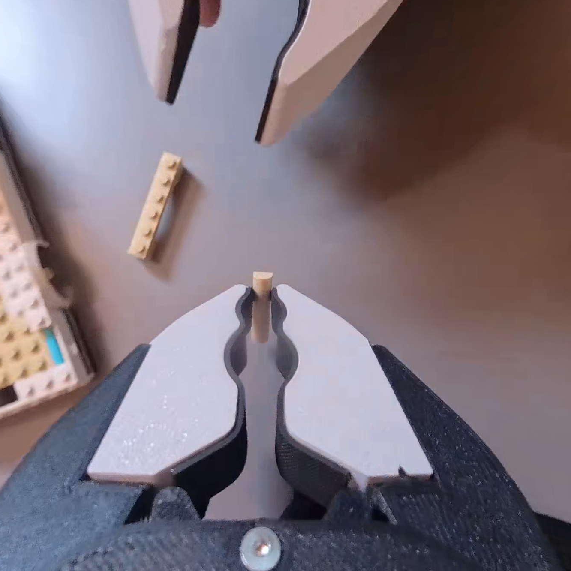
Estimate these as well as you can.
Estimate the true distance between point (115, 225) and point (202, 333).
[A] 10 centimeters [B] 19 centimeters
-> A
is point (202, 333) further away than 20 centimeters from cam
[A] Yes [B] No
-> B
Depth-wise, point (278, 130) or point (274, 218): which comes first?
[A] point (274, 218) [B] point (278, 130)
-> B
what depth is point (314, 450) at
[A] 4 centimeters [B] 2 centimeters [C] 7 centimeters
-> C
